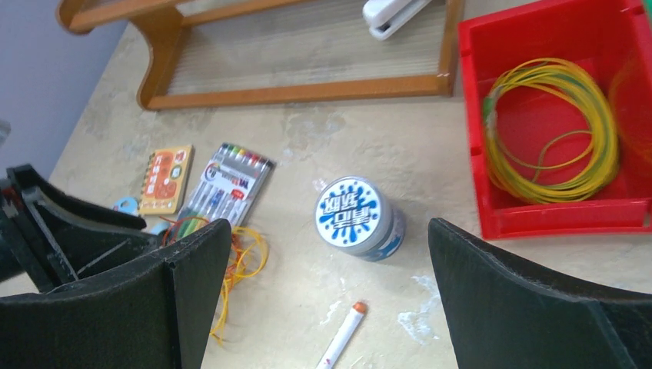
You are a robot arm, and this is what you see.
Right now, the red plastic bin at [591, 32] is 282mm from the gripper tips.
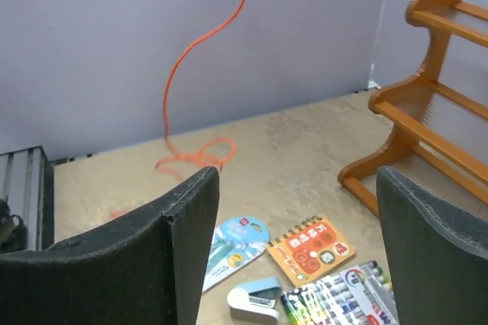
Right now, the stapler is 356mm from the gripper tips.
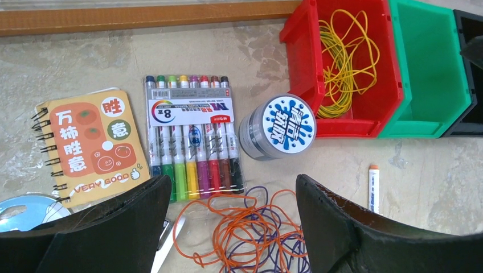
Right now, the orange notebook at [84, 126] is 181mm from the gripper tips.
